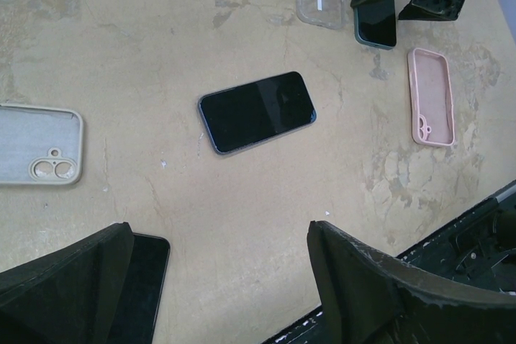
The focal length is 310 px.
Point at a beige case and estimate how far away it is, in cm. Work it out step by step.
Location: (0, 140)
Opposite edges: (3, 184), (6, 104)
Span in pixels = sqrt((6 - 3)^2 + (184 - 104)^2) = 80 px
Real span: about 7.7 cm
Distance = focal length * real span / span in pixels = 310 * 7.7 / 80 = 29.8 cm
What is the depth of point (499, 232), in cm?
45.9
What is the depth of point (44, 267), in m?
0.088
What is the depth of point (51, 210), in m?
0.292
